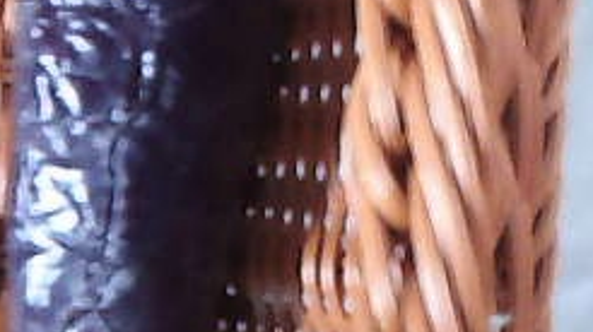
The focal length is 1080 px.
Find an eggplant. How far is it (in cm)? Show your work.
Pixel: (148, 15)
Endpoints: (16, 189), (242, 202)
Apparent size = sqrt((242 - 16)^2 + (202 - 189)^2) = 226 px
Actual size: about 4.0 cm
Depth = focal length * actual size / apparent size = 1080 * 4.0 / 226 = 19.1 cm
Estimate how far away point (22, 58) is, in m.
0.192
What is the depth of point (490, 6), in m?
0.113
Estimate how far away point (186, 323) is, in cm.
18.7
